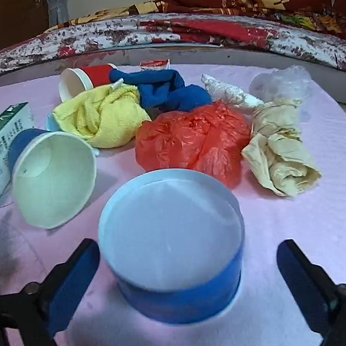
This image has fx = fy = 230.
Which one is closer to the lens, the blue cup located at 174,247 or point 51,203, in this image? The blue cup located at 174,247
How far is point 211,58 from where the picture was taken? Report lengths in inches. 18.7 inches
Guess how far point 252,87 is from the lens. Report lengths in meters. 0.275 meters
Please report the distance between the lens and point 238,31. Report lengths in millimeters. 451 millimeters
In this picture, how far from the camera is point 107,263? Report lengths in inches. 3.4 inches
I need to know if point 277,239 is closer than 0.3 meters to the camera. Yes
